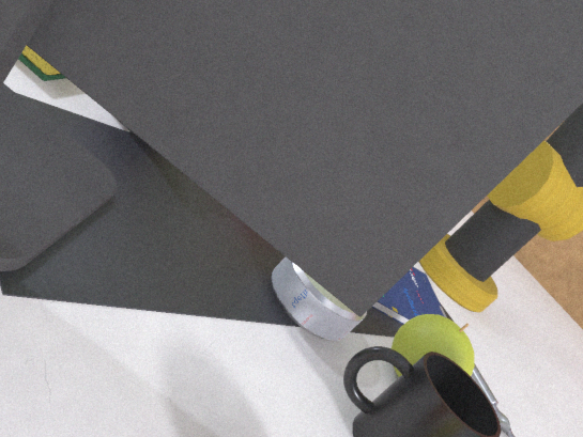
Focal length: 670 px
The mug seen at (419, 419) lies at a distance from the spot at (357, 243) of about 135 millimeters.
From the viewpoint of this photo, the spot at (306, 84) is 379 millimeters away.
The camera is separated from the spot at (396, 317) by 687 millimeters.
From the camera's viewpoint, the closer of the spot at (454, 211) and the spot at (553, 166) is the spot at (454, 211).
